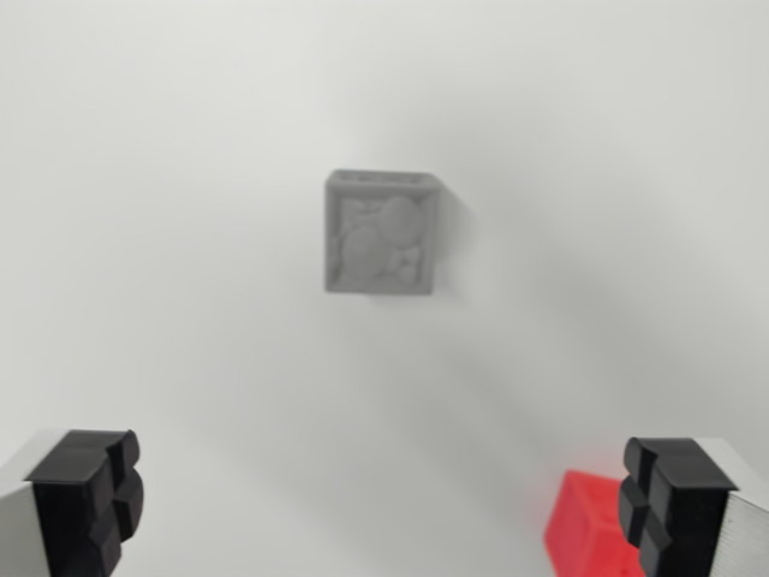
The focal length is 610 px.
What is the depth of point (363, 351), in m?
0.36
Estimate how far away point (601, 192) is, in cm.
33.6
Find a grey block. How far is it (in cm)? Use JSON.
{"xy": [380, 213], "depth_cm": 28.8}
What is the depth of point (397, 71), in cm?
31.8
